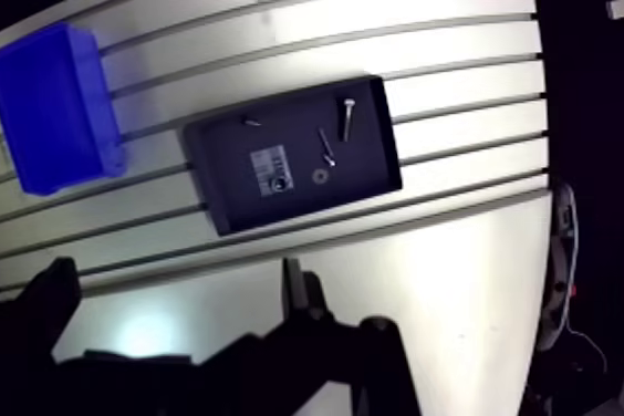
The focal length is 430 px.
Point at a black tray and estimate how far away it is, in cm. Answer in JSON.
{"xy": [269, 180], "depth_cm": 46.3}
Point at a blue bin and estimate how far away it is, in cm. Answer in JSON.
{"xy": [44, 71], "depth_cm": 41.6}
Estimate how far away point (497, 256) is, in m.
0.49
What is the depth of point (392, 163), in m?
0.44
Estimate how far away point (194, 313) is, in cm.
52.9
